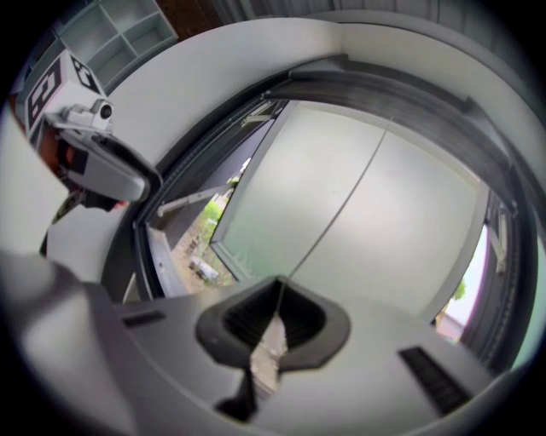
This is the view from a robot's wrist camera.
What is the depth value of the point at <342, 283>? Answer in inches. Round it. 13 in, roughly.
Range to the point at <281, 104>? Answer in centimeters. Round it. Maybe 42 cm.
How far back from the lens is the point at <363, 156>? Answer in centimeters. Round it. Roughly 33 cm from the viewpoint.
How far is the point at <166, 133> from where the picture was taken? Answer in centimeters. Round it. 27 cm, roughly.
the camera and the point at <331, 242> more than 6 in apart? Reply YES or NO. YES
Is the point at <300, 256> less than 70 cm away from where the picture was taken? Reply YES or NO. YES
